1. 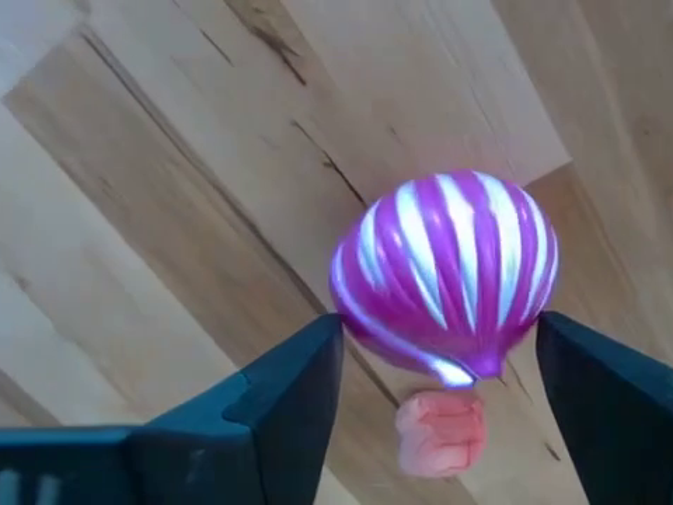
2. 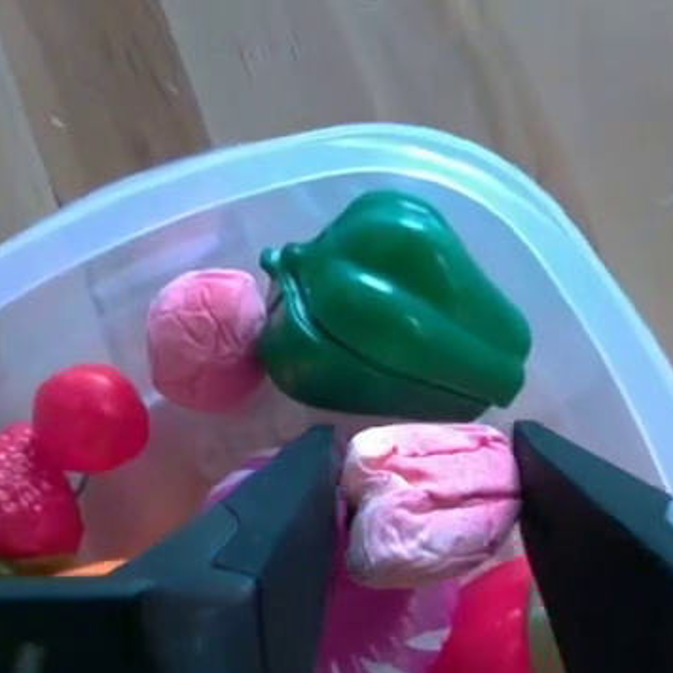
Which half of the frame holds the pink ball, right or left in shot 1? Right.
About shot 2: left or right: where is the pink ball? Left.
